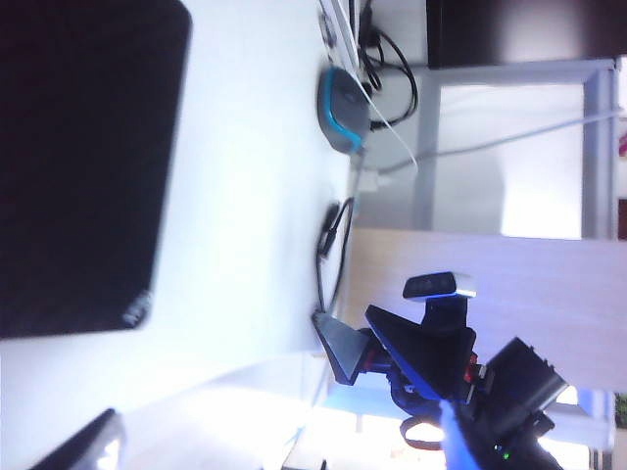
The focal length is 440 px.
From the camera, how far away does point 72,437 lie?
0.154 m

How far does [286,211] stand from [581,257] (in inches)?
17.37

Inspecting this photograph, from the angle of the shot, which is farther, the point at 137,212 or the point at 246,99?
the point at 246,99

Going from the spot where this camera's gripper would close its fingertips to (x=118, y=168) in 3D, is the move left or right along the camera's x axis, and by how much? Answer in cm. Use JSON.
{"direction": "left", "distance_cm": 6.0}

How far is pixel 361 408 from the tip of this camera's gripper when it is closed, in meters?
0.659

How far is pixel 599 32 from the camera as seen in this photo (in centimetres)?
48.2

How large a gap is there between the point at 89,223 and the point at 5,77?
4.6 centimetres

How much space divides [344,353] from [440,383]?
11.2 cm

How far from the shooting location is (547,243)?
60.5 centimetres

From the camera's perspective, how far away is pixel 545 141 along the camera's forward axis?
0.713 meters

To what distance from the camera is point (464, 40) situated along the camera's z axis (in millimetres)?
518

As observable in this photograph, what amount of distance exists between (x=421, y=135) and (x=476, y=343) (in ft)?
1.168

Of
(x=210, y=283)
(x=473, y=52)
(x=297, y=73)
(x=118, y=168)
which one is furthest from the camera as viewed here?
(x=473, y=52)

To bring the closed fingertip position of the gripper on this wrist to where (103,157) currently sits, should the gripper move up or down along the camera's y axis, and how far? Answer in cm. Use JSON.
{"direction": "up", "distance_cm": 6.4}

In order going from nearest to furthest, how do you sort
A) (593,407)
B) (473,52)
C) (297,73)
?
(297,73) → (473,52) → (593,407)

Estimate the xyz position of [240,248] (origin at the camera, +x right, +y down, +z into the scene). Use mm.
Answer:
(-51, 8, 279)

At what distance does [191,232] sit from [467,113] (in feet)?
2.119

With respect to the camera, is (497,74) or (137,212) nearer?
(137,212)

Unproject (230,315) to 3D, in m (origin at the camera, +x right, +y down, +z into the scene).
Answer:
(-0.056, 0.049, 0.272)

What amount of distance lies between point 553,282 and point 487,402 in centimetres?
30.7

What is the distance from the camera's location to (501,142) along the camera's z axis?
72.7 cm

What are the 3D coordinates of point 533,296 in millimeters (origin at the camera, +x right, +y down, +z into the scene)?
(285, 81, 602)

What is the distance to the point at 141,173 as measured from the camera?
0.168 meters

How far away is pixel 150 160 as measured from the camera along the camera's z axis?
0.172 metres

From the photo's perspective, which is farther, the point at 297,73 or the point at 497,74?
the point at 497,74

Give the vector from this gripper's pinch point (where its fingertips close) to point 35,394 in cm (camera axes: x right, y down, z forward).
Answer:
(-7.9, 1.1, 4.3)

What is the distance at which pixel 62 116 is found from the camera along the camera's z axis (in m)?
0.129
